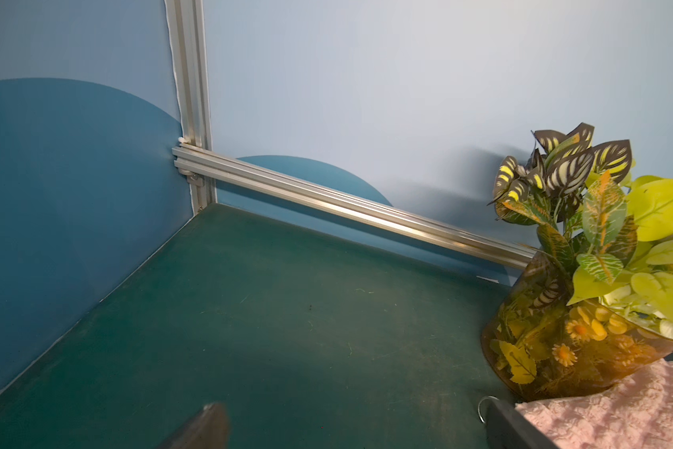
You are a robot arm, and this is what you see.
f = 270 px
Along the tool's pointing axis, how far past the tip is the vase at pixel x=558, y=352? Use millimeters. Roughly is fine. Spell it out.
one hundred sixty-four millimetres
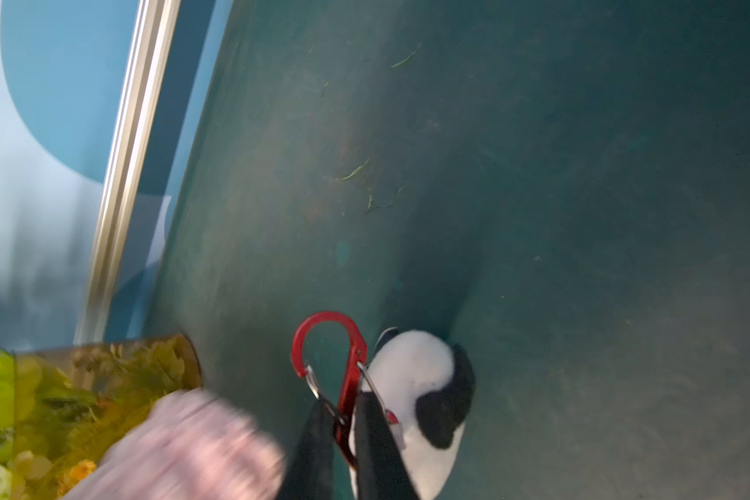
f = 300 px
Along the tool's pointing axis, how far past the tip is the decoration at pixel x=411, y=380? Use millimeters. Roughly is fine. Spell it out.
fifty-seven millimetres
